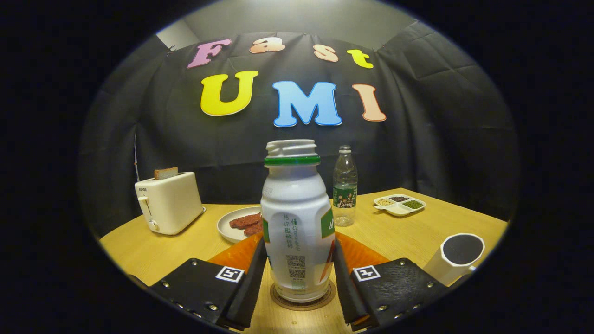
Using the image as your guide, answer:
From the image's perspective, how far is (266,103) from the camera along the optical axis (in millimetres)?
620

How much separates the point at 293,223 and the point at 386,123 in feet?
3.004

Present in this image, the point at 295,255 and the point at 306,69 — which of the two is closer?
the point at 295,255

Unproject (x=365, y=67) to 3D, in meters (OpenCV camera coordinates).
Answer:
(0.437, -0.817, 0.718)

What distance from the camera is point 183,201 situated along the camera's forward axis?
0.303 meters

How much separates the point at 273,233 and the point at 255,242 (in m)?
0.036

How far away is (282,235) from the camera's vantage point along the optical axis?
0.301ft

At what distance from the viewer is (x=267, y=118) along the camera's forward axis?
626 mm

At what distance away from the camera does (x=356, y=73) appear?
70.6cm

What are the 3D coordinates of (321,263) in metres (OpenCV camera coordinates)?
(0.016, 0.081, 0.099)

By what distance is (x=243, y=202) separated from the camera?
0.626 meters

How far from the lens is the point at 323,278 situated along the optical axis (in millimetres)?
104

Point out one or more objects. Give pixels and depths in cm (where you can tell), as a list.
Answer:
- wooden table (417, 236): 21.7 cm
- round coaster (302, 302)

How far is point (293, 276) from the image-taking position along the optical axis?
3.81 inches

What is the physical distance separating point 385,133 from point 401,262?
87.3 centimetres

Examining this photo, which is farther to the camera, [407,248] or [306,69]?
[306,69]

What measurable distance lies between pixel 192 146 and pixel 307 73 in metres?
0.716

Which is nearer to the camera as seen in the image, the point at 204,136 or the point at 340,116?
the point at 204,136
